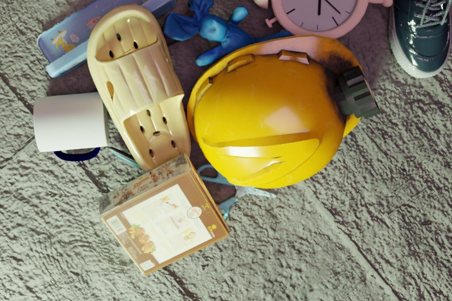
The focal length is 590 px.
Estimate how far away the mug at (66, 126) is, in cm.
85.7
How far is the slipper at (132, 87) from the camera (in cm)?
80.2
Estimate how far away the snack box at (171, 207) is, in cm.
85.2
